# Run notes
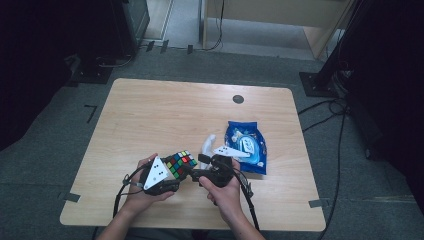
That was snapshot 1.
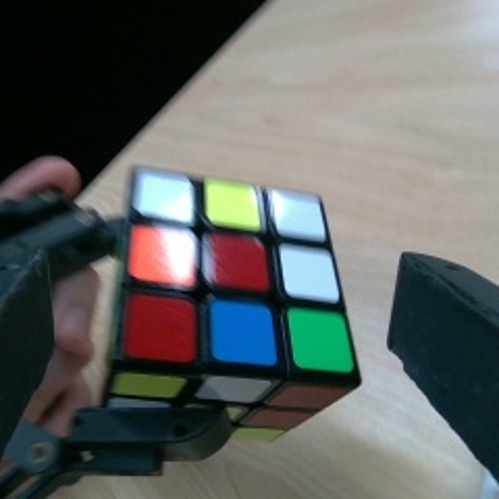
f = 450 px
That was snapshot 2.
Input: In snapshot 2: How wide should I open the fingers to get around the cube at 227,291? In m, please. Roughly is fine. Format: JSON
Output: {"estimate_m": 0.06}
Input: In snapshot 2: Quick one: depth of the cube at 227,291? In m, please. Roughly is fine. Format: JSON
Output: {"estimate_m": 0.12}
